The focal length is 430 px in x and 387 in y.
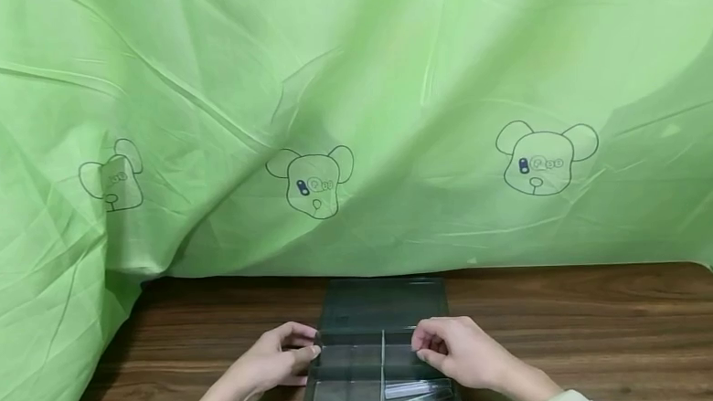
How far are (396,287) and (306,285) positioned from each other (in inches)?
6.15

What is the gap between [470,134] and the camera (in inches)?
20.64

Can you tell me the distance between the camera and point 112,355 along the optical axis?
0.651 m

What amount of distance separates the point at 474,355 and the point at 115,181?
532 mm

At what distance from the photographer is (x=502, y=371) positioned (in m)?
0.431

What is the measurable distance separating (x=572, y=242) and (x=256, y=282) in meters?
0.533

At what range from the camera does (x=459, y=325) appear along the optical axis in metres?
0.487

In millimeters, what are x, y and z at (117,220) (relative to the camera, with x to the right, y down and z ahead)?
(-342, 35, 647)

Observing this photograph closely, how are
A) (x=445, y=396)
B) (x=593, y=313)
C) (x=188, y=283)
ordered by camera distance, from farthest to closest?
(x=188, y=283) > (x=593, y=313) > (x=445, y=396)

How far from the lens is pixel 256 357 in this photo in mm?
498

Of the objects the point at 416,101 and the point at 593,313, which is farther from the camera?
the point at 593,313

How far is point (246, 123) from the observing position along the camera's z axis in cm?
49.4

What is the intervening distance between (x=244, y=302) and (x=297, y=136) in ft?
1.157

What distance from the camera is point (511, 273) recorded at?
73.8 centimetres

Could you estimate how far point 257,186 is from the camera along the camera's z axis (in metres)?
0.594

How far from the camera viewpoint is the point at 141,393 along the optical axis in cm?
58.6

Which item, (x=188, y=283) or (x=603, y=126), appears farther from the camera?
(x=188, y=283)

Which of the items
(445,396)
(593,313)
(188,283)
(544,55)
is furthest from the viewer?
(188,283)

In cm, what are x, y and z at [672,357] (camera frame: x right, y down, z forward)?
(44.9, 24.5, 54.0)

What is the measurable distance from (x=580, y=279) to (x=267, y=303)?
21.21 inches

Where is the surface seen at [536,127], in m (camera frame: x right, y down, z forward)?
(0.218, -0.098, 0.511)

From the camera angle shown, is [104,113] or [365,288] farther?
[365,288]

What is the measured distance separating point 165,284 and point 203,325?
0.148 m
